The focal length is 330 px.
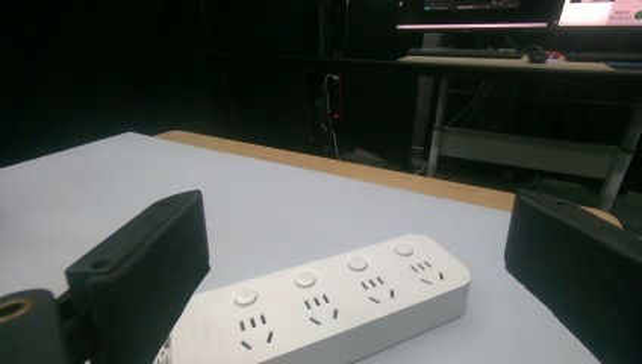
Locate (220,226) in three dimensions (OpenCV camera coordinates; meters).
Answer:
(-0.107, 0.048, 0.352)

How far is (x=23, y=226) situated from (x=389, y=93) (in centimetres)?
195.8

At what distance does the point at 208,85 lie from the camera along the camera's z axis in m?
1.55

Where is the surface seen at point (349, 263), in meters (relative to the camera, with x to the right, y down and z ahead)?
(0.022, 0.062, 0.250)

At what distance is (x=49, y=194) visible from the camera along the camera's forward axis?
422 millimetres

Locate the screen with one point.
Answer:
(598,12)

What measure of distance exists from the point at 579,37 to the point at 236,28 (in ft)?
5.28

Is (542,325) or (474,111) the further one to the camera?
(474,111)

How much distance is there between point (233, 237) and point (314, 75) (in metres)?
1.76

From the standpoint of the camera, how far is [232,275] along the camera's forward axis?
0.929 feet

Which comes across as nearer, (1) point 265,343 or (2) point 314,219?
(1) point 265,343

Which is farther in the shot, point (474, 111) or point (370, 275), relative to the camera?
point (474, 111)

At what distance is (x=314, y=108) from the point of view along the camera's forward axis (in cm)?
198.2

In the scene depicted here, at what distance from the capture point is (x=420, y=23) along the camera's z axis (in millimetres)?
1642

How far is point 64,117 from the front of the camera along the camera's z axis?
101.8 cm

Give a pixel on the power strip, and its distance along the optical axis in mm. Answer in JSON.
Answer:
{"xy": [326, 302], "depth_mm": 217}

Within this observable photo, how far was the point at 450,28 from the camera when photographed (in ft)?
5.11

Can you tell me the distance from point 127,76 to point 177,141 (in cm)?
71.5

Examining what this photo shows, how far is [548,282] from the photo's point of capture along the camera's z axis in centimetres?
7.8
